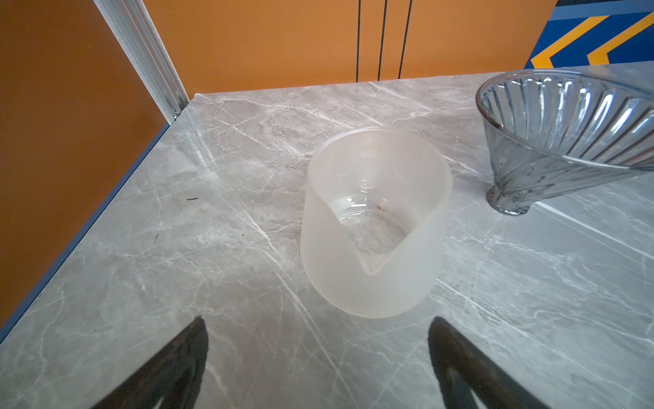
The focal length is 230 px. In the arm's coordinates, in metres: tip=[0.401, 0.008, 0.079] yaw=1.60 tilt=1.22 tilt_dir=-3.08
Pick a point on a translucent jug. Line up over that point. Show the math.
Translucent jug: at (375, 227)
Going straight down, the gripper lands at: (324, 366)
Gap right in the picture ≈ 0.048 m
Gap up in the picture ≈ 0.095 m
Picture right, in the arm's axes = (cos(yaw), sin(yaw)) = (cos(1.60), sin(1.60)) = (-0.029, 1.000)
Picture up, in the arm's axes = (-sin(yaw), cos(yaw)) = (-1.000, -0.029)
Move = gap right × picture right + gap up × picture up = 0.048 × (-0.029, 1.000) + 0.095 × (-1.000, -0.029) = (-0.096, 0.045) m
New position = tip + move = (0.401, 0.008) + (-0.096, 0.045) = (0.305, 0.053) m
Length of the move = √((-0.096)² + 0.045²) = 0.106 m
Lined up before the move (within 0.02 m)? 0.106 ≥ 0.02, so no
